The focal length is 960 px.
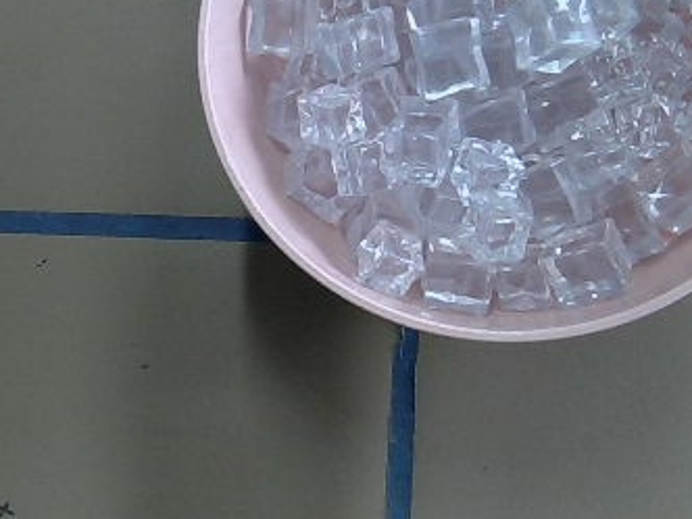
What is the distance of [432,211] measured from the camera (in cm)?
34.9

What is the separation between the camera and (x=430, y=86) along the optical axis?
0.350 m

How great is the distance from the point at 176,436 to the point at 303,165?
0.130 meters

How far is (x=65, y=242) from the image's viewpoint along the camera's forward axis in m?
0.419

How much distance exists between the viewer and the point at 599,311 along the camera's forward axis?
0.319 metres

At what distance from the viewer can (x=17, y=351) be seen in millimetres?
413

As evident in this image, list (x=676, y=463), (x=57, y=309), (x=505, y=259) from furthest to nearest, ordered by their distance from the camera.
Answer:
(x=57, y=309), (x=676, y=463), (x=505, y=259)

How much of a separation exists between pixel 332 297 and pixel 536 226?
0.100 m

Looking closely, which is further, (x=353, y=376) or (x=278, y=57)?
(x=353, y=376)

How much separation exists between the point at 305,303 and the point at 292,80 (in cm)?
9.7

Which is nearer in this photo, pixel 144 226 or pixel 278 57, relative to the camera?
pixel 278 57

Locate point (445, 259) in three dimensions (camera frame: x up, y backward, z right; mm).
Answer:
(0, -349, 35)

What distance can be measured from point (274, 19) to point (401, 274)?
0.105m

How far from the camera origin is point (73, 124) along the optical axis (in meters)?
0.427

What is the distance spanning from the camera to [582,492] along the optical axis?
1.273ft

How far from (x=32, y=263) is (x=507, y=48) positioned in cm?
22.1

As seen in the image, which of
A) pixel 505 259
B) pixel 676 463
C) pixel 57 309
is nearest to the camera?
pixel 505 259

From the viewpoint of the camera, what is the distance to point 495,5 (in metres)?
0.352

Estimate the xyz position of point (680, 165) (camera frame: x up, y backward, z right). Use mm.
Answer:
(32, -344, 116)

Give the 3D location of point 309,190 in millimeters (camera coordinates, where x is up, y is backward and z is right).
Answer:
(26, -361, -14)

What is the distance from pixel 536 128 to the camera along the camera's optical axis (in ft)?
1.142

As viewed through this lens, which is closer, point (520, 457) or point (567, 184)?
point (567, 184)

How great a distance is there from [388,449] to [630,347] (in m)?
0.106
